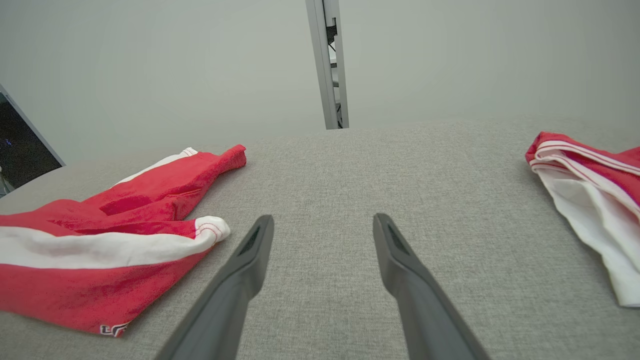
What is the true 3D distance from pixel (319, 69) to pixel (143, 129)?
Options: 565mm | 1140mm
565mm
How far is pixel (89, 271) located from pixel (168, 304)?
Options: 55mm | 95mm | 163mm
55mm
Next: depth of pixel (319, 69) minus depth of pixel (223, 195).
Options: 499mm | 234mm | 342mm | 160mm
342mm
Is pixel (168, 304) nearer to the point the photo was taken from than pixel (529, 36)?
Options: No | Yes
Yes
